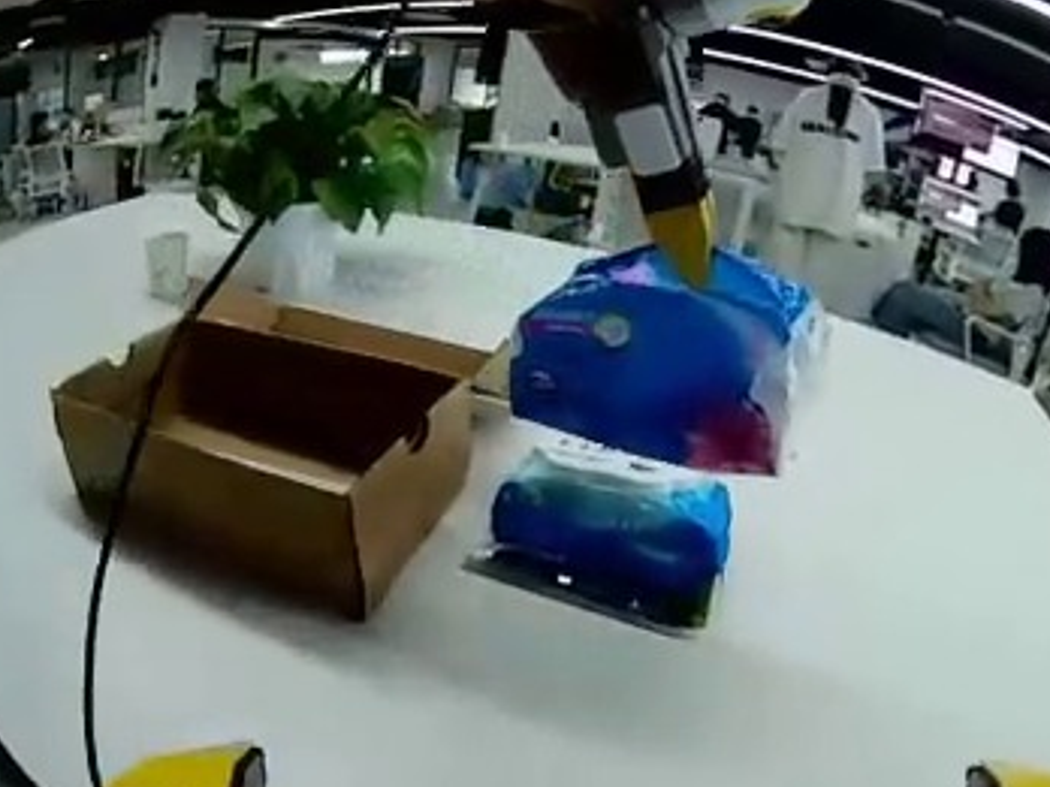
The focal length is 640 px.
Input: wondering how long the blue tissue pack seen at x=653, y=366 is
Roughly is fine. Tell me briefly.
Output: Roughly 12 centimeters.
